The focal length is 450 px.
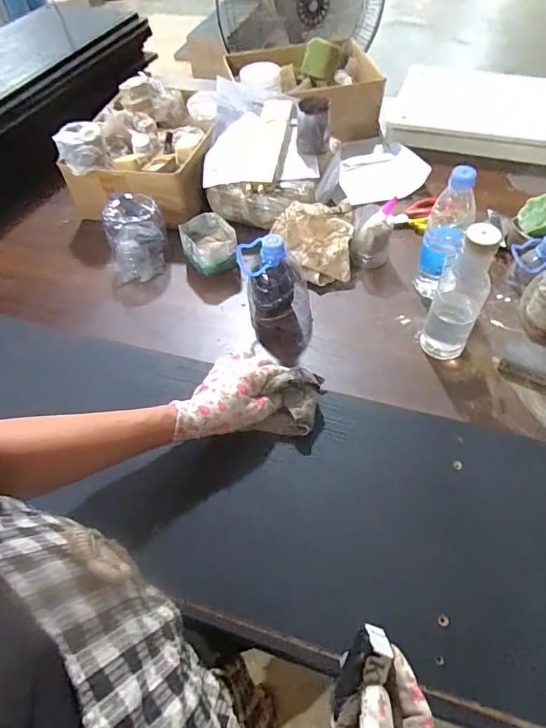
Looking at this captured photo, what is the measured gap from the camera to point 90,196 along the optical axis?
871 millimetres

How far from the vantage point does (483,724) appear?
0.38m

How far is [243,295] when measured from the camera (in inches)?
30.10

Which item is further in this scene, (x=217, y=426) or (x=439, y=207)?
(x=439, y=207)

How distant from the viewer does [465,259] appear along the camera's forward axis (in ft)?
1.81

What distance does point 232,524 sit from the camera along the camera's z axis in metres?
0.49

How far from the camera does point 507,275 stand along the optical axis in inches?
29.68

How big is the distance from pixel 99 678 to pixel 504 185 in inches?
39.15

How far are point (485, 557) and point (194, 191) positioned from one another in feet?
2.44

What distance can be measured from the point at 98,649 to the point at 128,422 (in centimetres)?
24.7

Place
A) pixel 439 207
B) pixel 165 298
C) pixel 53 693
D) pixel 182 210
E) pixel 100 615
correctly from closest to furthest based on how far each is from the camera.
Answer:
pixel 53 693, pixel 100 615, pixel 439 207, pixel 165 298, pixel 182 210

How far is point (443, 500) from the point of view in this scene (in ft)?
1.61

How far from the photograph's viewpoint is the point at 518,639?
41.6 cm

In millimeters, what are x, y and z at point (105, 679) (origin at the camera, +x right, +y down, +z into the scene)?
(-85, 161, 230)

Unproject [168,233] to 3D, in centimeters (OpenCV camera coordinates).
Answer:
(-19.9, -25.0, 86.5)

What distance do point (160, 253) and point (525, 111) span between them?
914 millimetres

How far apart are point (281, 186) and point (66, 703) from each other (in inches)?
29.72

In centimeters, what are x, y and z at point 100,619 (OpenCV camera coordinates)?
(-9.8, 14.5, 25.7)

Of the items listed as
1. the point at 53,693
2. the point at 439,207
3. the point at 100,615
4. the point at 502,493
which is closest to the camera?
the point at 53,693

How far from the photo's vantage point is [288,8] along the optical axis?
1.17 m

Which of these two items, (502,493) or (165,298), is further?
(165,298)

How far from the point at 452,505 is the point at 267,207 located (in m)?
0.59
